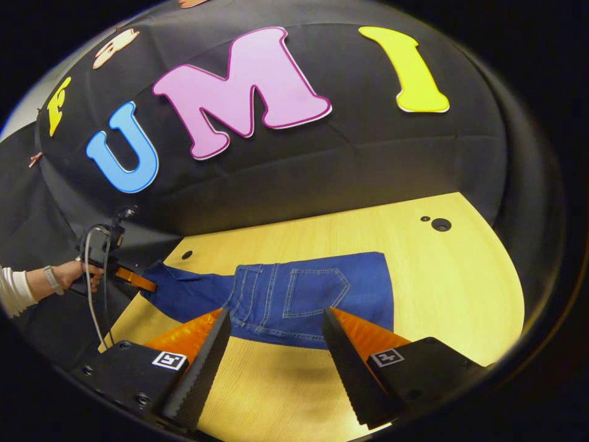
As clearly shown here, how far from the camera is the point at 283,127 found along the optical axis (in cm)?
40.1

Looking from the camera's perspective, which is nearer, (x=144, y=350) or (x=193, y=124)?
(x=144, y=350)

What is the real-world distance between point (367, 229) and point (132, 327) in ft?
2.678

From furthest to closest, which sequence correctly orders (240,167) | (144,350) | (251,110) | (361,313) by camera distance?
(240,167), (251,110), (361,313), (144,350)

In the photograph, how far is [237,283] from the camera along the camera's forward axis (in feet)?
1.309

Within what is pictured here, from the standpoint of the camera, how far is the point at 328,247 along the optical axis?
500 mm

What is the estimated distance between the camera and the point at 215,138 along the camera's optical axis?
422 millimetres

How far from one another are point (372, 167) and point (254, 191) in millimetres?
334

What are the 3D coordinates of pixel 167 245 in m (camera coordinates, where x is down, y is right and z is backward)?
(0.132, -0.607, -0.797)

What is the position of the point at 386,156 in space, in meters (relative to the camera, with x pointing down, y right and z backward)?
(-0.182, 0.237, -0.434)

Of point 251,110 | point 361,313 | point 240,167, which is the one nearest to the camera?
point 361,313

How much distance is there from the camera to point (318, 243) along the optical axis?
524 mm

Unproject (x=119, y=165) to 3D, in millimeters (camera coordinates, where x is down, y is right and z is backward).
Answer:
(-229, -591, -447)

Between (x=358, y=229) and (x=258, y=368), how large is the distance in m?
0.437

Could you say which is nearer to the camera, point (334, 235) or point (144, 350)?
point (144, 350)

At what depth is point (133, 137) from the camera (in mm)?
390

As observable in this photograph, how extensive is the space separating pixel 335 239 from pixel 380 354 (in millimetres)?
453

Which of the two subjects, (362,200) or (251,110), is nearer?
(251,110)

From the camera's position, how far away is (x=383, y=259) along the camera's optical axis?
1.140ft

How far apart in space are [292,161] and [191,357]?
1.563 feet

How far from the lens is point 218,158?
1.530 feet

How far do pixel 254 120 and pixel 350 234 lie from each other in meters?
0.401

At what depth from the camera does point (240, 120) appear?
0.387 metres
